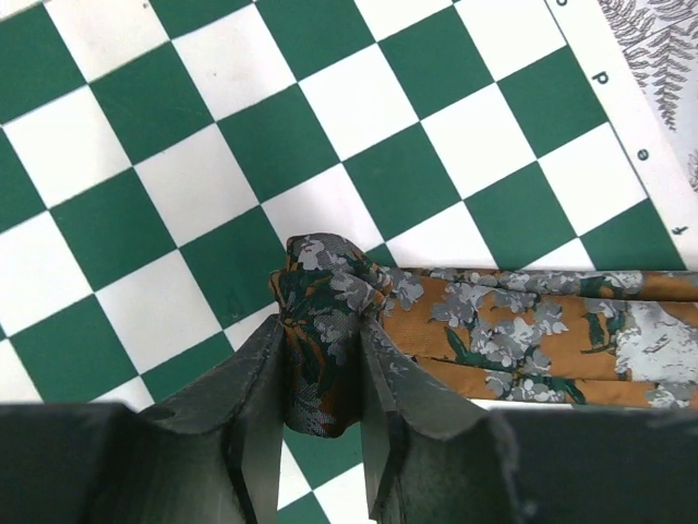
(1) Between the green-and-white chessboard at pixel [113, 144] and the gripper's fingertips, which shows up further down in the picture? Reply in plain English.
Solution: In the picture, the gripper's fingertips appear further down.
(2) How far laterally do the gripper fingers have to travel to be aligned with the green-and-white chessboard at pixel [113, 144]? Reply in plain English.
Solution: With respect to the gripper tips, the lateral displacement of the green-and-white chessboard is 8.4 cm to the left.
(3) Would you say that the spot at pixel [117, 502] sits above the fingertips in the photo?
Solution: No.
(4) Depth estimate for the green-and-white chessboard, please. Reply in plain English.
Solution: The camera depth at the green-and-white chessboard is 18.5 cm.
